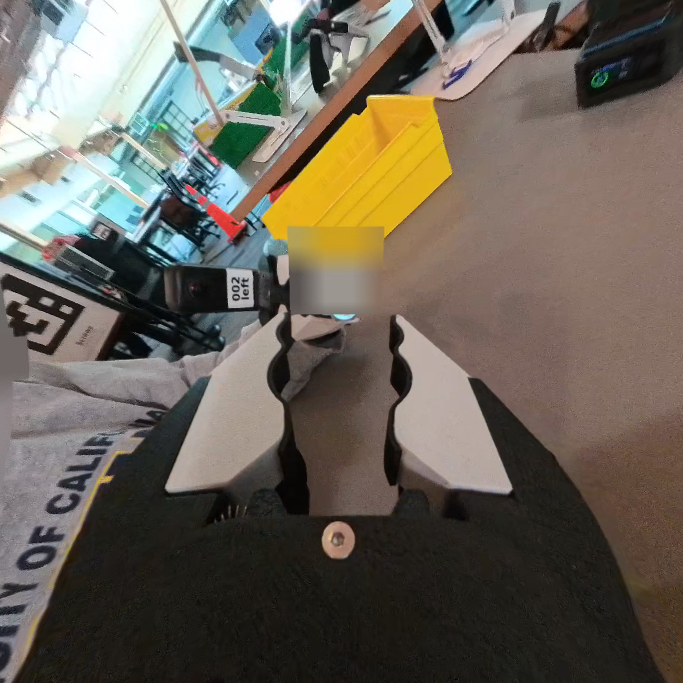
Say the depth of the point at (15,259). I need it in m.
around 0.667 m
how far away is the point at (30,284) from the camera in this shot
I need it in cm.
around 67.2 cm
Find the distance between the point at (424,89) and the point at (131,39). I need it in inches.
around 269.3 in
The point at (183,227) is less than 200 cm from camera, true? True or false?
false
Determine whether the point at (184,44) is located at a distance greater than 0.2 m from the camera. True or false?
true
